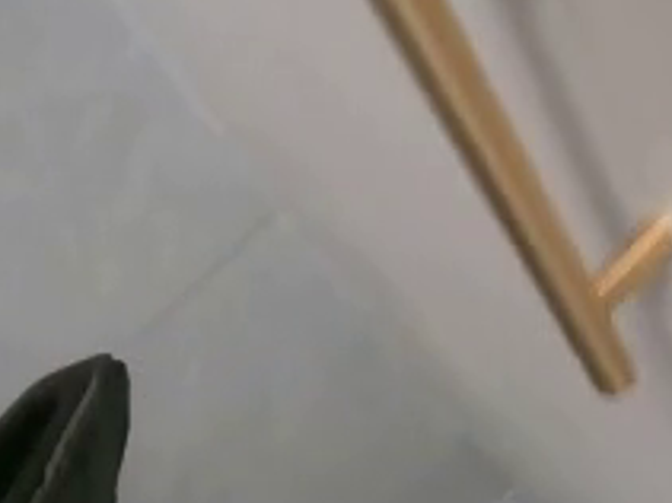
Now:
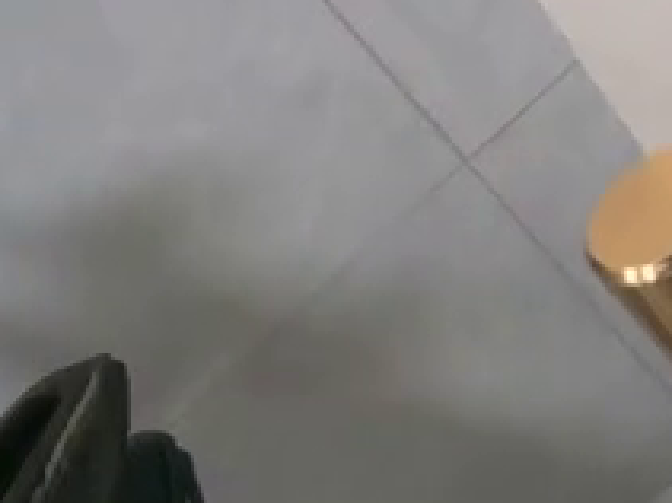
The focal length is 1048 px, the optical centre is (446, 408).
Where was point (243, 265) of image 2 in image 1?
out of view
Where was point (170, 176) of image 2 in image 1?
out of view
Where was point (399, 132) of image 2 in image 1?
out of view
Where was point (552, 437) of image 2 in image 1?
out of view
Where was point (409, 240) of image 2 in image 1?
out of view
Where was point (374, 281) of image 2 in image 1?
out of view
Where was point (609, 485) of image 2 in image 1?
out of view
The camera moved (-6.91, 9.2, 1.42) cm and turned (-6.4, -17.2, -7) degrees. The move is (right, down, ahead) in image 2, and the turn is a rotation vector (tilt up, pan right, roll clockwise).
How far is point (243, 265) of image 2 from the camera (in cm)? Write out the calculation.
In image 1: out of view, so can't triangulate
Estimated depth ~ 66.6 cm
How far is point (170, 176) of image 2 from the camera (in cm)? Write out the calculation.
In image 1: out of view, so can't triangulate
Estimated depth ~ 61.4 cm
